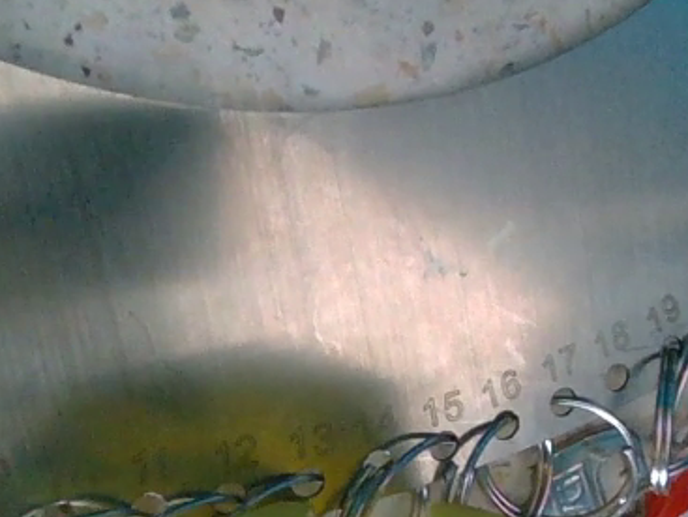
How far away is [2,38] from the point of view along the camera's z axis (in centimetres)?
8.1

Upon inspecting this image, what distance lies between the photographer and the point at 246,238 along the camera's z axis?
9.3cm

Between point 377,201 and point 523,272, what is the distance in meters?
0.03

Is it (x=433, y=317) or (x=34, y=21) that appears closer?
(x=34, y=21)

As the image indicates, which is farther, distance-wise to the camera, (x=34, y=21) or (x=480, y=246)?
(x=480, y=246)

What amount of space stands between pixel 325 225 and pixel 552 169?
0.04m

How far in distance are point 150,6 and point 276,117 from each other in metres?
0.02

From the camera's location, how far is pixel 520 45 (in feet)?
0.33

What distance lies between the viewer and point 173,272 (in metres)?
0.09

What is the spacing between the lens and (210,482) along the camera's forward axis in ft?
0.32

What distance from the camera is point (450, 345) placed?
0.10 metres

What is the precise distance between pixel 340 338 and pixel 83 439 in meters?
0.04

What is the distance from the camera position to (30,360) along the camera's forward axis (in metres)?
0.09

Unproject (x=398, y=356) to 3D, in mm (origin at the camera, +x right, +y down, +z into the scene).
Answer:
(8, 14, 103)

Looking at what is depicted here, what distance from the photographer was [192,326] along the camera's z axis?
9.3 centimetres

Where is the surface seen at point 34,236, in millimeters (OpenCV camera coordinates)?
(-36, -2, 85)

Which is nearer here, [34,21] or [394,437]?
[34,21]

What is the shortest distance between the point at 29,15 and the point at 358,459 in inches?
2.75

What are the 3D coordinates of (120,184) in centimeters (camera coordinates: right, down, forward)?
(-2.6, -0.9, 8.7)

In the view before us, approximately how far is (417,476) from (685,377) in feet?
0.16

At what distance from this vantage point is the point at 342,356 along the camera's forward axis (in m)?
0.10
